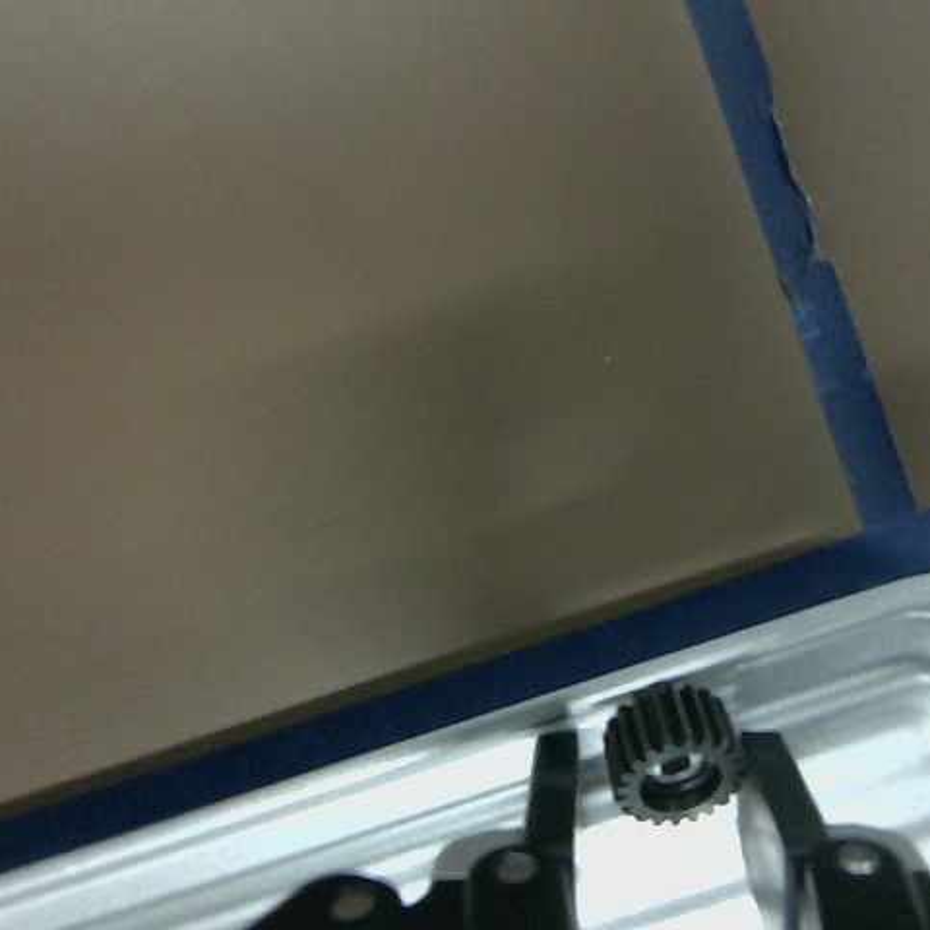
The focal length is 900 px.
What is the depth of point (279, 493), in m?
0.17
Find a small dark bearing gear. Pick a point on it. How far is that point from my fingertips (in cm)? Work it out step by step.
Where the fingertips would meet: at (657, 789), depth: about 16.0 cm
Small dark bearing gear: at (671, 741), depth: about 14.3 cm
Forward = object depth - fingertip depth = 14.3 - 16.0 = -1.7 cm
Right of the fingertips: about 0.1 cm
Down from the fingertips: about -1.4 cm
Straight-line distance = sqrt(forward^2 + right^2 + down^2) = sqrt((-1.7)^2 + 0.1^2 + (-1.4)^2) = 2.2 cm
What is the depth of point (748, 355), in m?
0.16
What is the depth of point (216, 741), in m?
0.17
